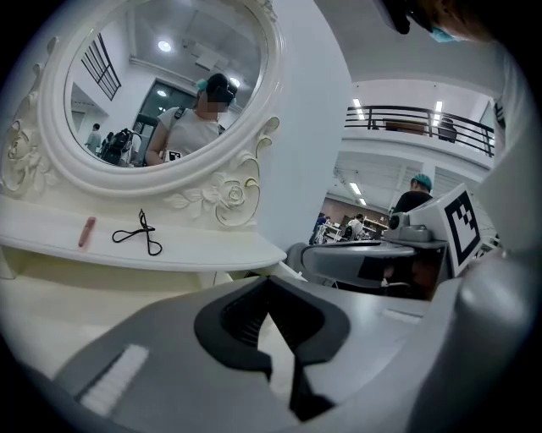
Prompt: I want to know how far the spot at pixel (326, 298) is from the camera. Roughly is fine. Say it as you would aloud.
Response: six centimetres

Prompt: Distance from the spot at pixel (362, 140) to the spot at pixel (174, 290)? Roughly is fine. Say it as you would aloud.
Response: three hundred fifty centimetres

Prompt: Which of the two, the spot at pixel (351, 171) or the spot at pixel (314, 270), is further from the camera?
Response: the spot at pixel (351, 171)

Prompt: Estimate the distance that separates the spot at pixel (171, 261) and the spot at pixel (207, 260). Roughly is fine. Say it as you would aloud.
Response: five centimetres

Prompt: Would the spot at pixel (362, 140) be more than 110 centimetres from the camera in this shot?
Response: yes

